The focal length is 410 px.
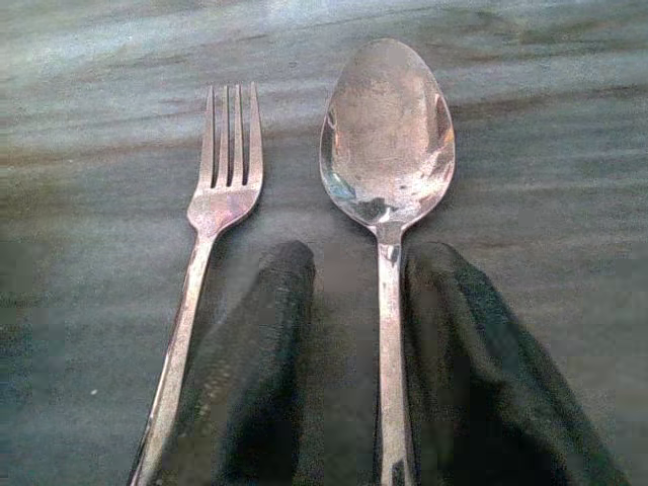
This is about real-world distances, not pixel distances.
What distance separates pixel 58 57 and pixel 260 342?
0.242 metres

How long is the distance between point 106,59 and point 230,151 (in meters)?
0.124

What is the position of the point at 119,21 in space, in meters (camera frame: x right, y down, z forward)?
(-0.123, -0.130, 0.245)

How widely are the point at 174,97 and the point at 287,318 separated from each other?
5.40 inches

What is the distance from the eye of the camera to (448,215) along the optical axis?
11.5 cm

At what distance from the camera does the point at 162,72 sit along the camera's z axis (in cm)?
19.2

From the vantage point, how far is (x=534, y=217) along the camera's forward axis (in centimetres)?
10.8

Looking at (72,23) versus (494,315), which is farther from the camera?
(72,23)

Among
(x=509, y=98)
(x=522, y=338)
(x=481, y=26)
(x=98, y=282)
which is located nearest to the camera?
(x=522, y=338)

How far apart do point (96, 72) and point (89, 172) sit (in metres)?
0.086

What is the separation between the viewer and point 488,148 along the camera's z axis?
0.124 m

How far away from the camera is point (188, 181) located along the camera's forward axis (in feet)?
0.451

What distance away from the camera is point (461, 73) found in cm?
15.2

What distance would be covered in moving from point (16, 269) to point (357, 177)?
109mm

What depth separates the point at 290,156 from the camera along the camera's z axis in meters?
0.136

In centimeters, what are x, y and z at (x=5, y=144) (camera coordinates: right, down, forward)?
(-13.6, -3.9, 17.4)

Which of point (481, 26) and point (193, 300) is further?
point (481, 26)

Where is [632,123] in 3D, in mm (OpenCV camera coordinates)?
(94, -34, 123)

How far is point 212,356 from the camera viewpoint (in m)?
0.064

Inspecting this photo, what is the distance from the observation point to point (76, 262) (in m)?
0.123

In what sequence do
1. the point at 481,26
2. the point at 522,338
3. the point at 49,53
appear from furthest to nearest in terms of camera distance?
1. the point at 49,53
2. the point at 481,26
3. the point at 522,338

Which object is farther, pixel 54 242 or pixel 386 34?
pixel 386 34

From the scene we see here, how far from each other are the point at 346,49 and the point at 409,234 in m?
0.102
